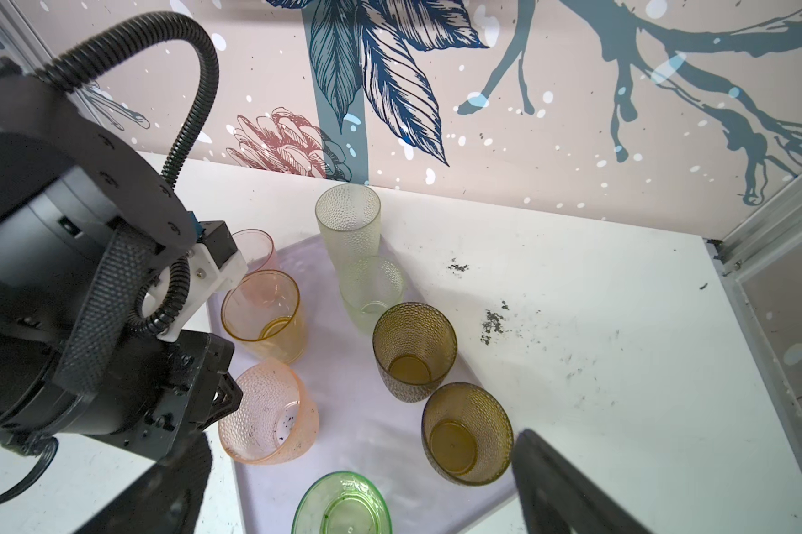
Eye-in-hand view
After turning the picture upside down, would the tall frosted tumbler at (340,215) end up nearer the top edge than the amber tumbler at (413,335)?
no
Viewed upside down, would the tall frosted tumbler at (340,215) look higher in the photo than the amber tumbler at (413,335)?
no
